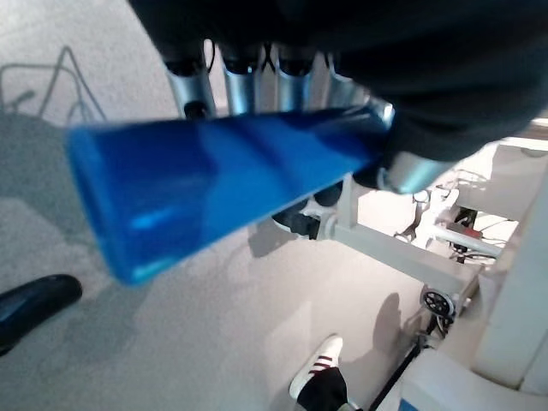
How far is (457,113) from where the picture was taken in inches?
2.42

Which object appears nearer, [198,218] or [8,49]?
[198,218]

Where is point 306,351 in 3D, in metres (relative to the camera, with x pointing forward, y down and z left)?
(0.916, 0.458, -0.096)

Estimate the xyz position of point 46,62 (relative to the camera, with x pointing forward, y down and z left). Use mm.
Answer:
(336, -195, 291)

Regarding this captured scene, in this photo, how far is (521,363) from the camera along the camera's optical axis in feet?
0.66

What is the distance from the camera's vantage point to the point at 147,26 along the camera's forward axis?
0.248 feet

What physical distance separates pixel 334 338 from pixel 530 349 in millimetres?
836

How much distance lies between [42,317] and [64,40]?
37.7 centimetres

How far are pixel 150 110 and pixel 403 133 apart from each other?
0.44 meters

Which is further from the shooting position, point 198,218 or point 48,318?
point 48,318

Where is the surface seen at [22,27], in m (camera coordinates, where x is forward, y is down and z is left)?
(0.313, -0.225, 0.304)

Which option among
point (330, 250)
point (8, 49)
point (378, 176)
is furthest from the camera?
point (330, 250)

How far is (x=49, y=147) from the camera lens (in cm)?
36.4

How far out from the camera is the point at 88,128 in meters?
0.06

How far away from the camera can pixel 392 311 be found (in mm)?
1259

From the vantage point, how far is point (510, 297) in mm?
200

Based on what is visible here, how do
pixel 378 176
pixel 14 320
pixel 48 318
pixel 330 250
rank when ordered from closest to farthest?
pixel 378 176 → pixel 14 320 → pixel 48 318 → pixel 330 250

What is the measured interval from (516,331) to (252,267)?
1.707 ft

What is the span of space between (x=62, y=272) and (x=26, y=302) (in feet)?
0.19

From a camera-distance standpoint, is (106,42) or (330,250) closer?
(106,42)

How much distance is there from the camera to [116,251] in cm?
6.4

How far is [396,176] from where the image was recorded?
0.10 meters

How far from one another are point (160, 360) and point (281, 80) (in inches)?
25.47
